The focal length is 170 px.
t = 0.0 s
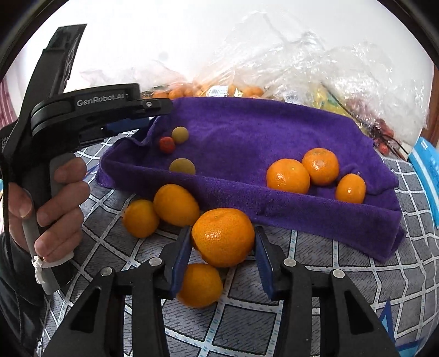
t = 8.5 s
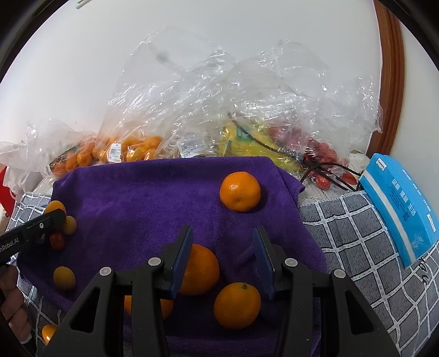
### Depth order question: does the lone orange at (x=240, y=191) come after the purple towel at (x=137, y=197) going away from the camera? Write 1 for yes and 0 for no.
0

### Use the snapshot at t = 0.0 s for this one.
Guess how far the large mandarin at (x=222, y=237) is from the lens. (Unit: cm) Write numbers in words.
Ten centimetres.

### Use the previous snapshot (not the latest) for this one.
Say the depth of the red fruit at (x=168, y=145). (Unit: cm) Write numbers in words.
Twenty centimetres.

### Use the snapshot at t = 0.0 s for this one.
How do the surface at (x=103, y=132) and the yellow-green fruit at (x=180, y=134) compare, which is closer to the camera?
The surface at (x=103, y=132).

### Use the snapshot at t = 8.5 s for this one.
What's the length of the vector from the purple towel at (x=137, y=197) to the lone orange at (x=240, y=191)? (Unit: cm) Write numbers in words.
Fourteen centimetres.

